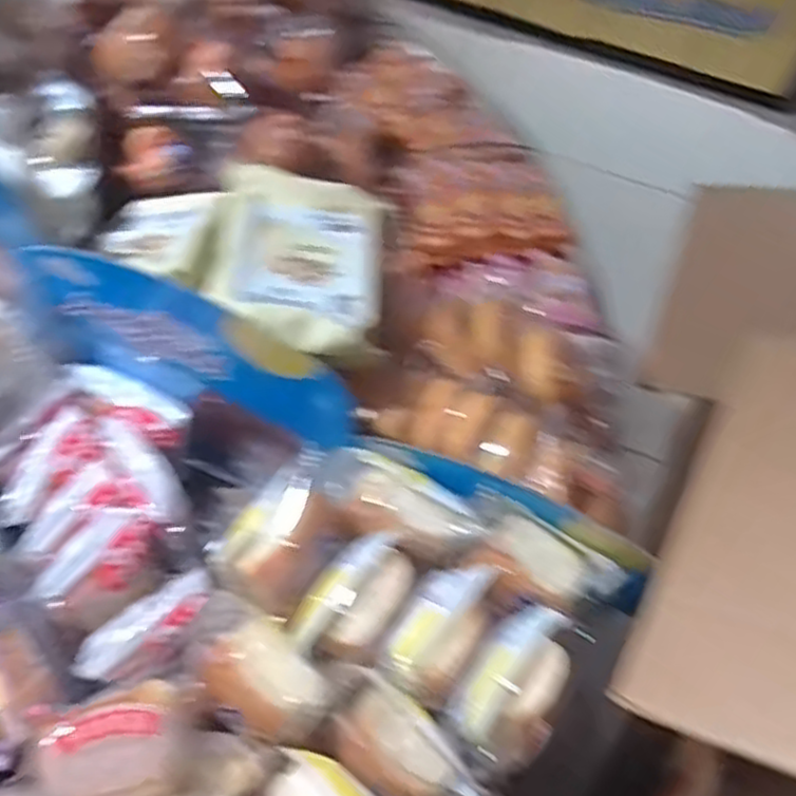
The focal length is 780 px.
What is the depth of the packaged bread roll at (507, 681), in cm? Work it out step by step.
Endpoints: (569, 618), (472, 768)
Physical size ≈ 12.6 cm
Apparent size = √((569 − 472)² + (768 − 618)²) = 179 px
Distance from the camera = focal length × physical size / apparent size = 780 × 12.6 / 179 = 54.9 cm
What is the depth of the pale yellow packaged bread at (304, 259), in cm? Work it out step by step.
Endpoints: (202, 278), (380, 316)
Physical size ≈ 14.3 cm
Apparent size = √((380 − 202)² + (316 − 278)²) = 182 px
Distance from the camera = focal length × physical size / apparent size = 780 × 14.3 / 182 = 61.3 cm
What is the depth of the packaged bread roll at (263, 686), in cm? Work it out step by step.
Endpoints: (210, 643), (302, 735)
Physical size ≈ 8.9 cm
Apparent size = √((302 − 210)² + (735 − 643)²) = 130 px
Distance from the camera = focal length × physical size / apparent size = 780 × 8.9 / 130 = 53.4 cm
